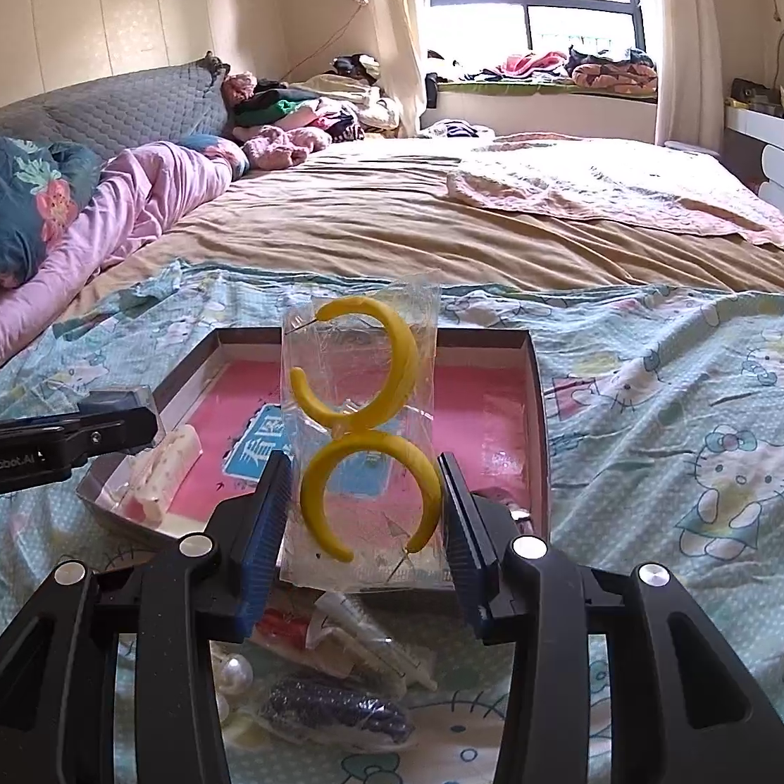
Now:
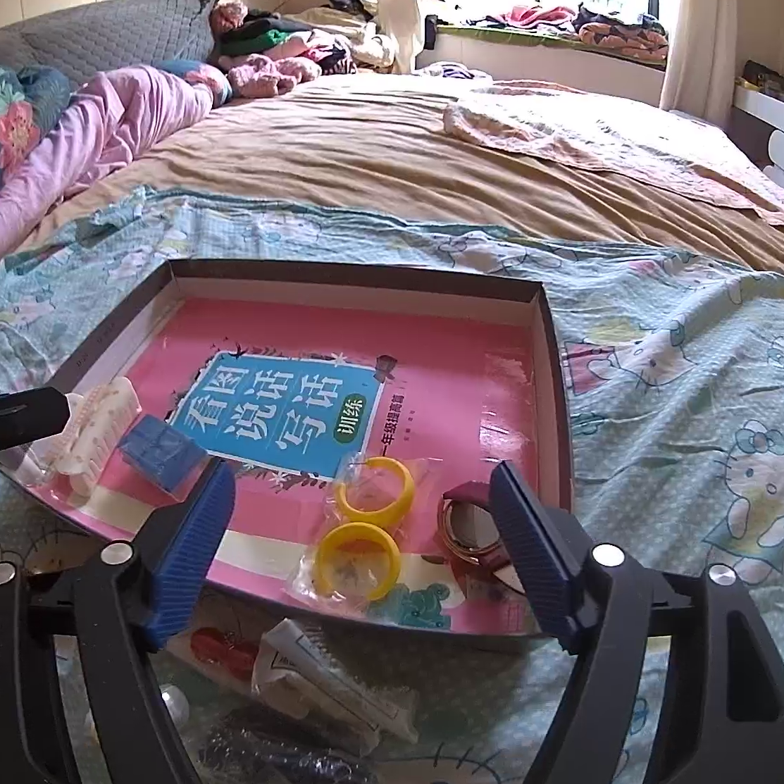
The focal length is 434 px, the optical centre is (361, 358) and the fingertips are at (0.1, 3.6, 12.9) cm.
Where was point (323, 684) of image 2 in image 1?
[361, 636]
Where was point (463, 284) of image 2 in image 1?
[466, 337]
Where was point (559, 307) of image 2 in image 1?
[549, 349]
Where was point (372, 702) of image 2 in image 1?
[400, 653]
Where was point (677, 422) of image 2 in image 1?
[648, 432]
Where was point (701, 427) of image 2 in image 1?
[672, 435]
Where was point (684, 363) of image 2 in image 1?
[658, 384]
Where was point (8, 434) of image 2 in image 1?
[113, 441]
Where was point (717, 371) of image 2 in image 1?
[687, 387]
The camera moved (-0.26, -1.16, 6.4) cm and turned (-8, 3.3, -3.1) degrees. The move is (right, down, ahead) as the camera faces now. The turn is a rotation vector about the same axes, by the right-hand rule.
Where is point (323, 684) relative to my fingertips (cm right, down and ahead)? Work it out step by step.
Same point in image 1: (361, 636)
Lens distortion: too large to triangulate
Depth ≈ 11.9 cm
Right of the camera ≈ -1.3 cm
Down from the camera ≈ 11.3 cm
Offset = (right, down, depth) − fingertips = (-1.3, 11.3, 11.9) − (0.1, 3.6, 12.9) = (-1.4, 7.7, -1.0) cm
Between the fingers? no
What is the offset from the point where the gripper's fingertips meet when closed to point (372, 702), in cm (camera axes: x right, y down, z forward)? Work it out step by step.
Same point in image 1: (400, 653)
Lens distortion: too large to triangulate
Depth ≈ 11.8 cm
Right of the camera ≈ 0.4 cm
Down from the camera ≈ 12.3 cm
Offset = (right, down, depth) − fingertips = (0.4, 12.3, 11.8) − (0.1, 3.6, 12.9) = (0.3, 8.7, -1.1) cm
Between the fingers? no
